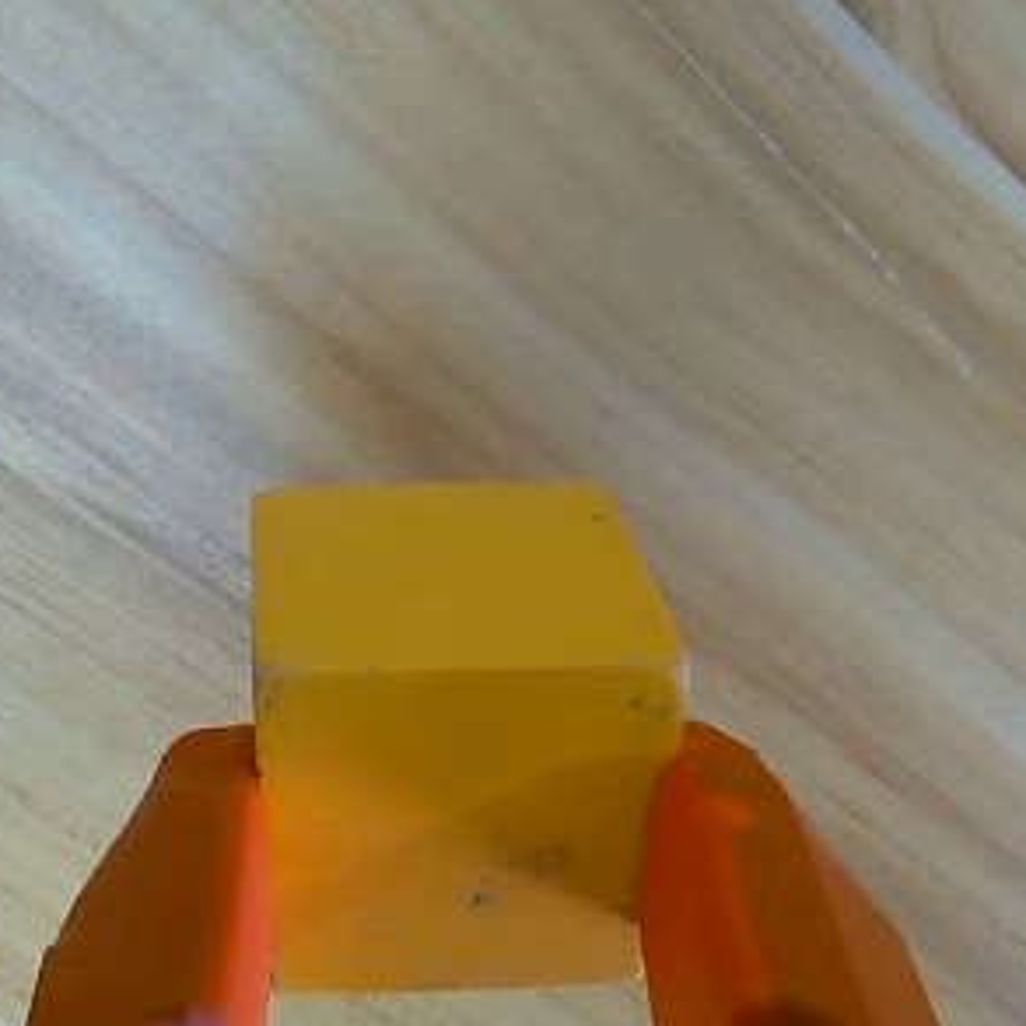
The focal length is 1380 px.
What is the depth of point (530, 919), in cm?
14.2
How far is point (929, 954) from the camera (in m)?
0.262
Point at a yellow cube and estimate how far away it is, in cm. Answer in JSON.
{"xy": [470, 649], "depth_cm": 12.8}
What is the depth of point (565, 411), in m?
0.209
